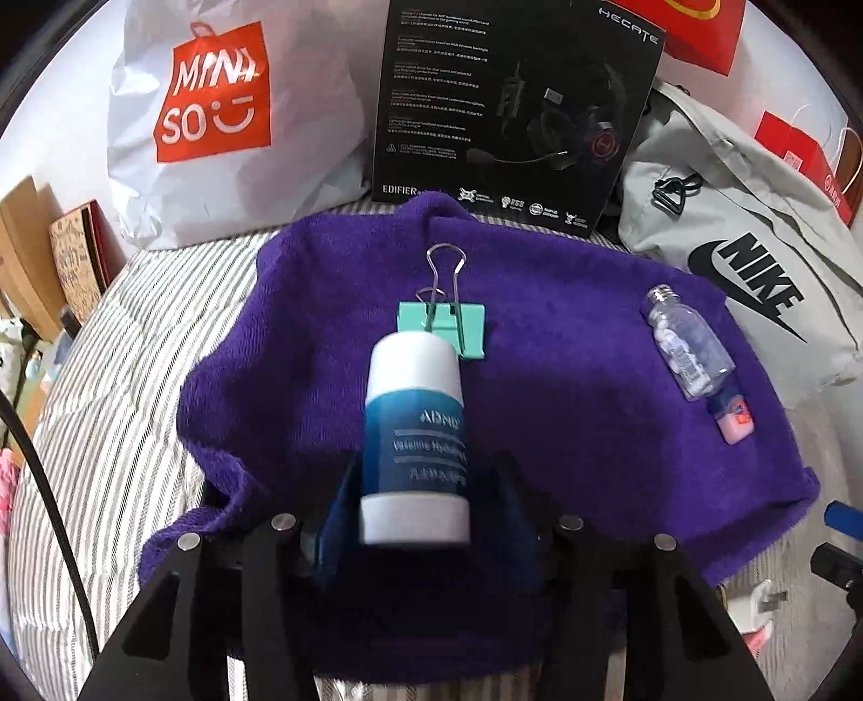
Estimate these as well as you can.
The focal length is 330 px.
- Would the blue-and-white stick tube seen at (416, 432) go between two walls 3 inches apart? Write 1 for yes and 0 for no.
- 1
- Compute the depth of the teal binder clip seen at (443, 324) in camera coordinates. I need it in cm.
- 15.4 centimetres from the camera.
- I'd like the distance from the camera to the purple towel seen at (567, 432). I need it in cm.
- Maybe 14.5 centimetres.
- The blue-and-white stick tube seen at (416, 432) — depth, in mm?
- Estimated at 100 millimetres.
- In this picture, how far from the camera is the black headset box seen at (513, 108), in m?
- The depth is 0.183 metres.
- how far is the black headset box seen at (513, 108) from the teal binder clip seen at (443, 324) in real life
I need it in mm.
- That's roughly 188 millimetres.
